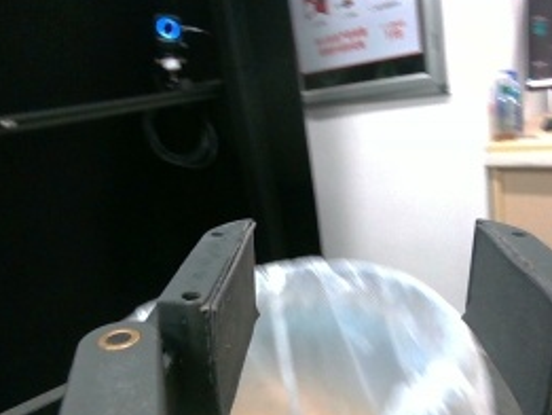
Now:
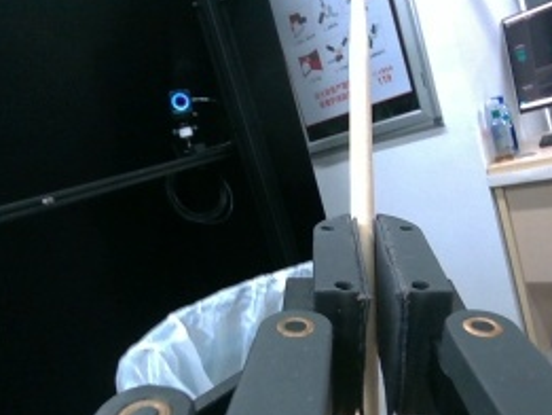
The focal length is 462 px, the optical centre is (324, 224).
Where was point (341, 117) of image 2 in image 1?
[341, 69]
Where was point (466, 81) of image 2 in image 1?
[480, 50]
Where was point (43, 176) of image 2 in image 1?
[5, 95]
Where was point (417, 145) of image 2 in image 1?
[418, 110]
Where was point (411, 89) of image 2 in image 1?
[419, 50]
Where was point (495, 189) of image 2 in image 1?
[492, 169]
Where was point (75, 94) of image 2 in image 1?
[47, 3]
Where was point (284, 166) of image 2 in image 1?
[274, 114]
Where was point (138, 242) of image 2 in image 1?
[109, 179]
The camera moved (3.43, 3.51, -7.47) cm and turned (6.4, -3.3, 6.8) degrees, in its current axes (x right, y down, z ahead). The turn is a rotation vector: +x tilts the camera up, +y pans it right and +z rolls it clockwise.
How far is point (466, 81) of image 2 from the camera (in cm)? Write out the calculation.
Match in image 1: (480, 50)
Lens distortion: small
Without the rotation = (480, 50) rotated by (-6.4, 3.3, -6.8) degrees = (485, 86)
Disparity in x = 485 − 466 = 19 px
Pixels from centre = 485 − 324 = 161 px
Depth = (focal length × move right − pixels from centre × move ahead) ÷ disparity = (462 × 3.43 − 161 × (-7.47)) ÷ 19 = (1584.66 − (-1202.67)) ÷ 19 = 2787.33 ÷ 19 = 146.7 cm
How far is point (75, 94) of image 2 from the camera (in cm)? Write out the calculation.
Match in image 1: (47, 3)
Lens distortion: small
Without the rotation = (47, 3) rotated by (-6.4, 3.3, -6.8) degrees = (73, 99)
Disparity in y = 99 − 94 = 5 px, too small to triangulate
Depth ≈ 133.9 cm
